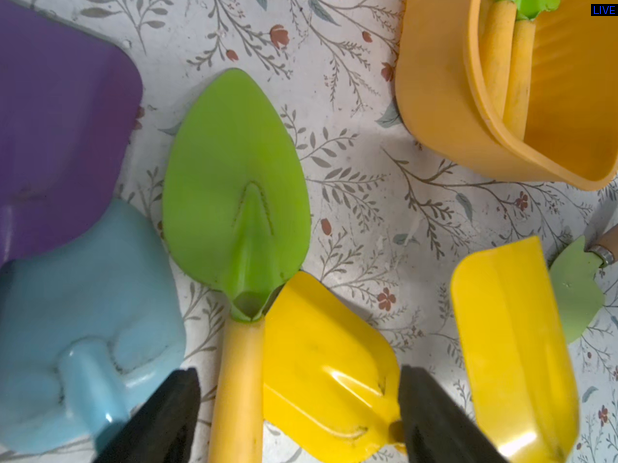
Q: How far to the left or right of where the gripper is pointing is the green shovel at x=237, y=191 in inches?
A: Left 1.0 inches
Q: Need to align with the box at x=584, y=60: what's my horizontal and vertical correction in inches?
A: Right 8.7 inches; up 2.6 inches
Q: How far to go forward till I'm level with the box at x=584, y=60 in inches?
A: 8.0 inches
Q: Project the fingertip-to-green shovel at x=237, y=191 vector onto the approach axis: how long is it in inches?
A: 2.6 inches
